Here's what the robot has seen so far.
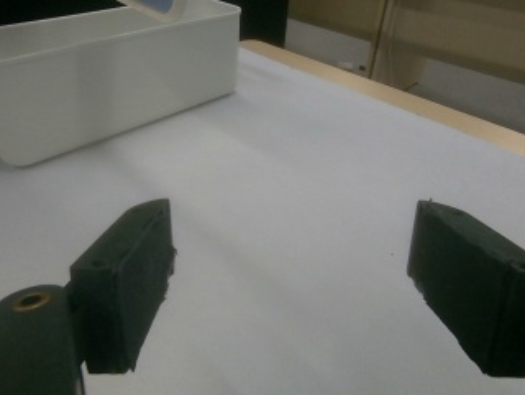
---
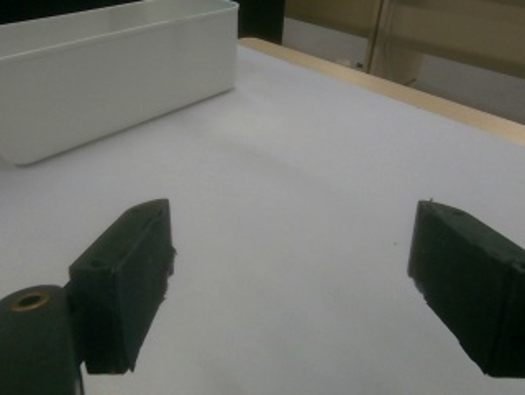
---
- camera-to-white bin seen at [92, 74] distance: 0.31 m
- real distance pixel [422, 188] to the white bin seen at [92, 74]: 0.30 m
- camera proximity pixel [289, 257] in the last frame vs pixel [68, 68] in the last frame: pixel [289, 257] in the last frame
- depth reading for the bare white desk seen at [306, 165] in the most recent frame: 0.32 m
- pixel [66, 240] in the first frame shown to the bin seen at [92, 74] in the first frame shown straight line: 0.15 m
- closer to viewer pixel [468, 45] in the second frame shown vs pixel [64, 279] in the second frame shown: pixel [64, 279] in the second frame shown
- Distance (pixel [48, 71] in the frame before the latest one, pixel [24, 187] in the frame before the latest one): 0.10 m
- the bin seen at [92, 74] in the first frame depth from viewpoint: 0.31 m
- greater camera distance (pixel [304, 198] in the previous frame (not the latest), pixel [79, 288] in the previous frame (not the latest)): pixel [304, 198] in the previous frame (not the latest)
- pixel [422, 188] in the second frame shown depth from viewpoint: 0.30 m
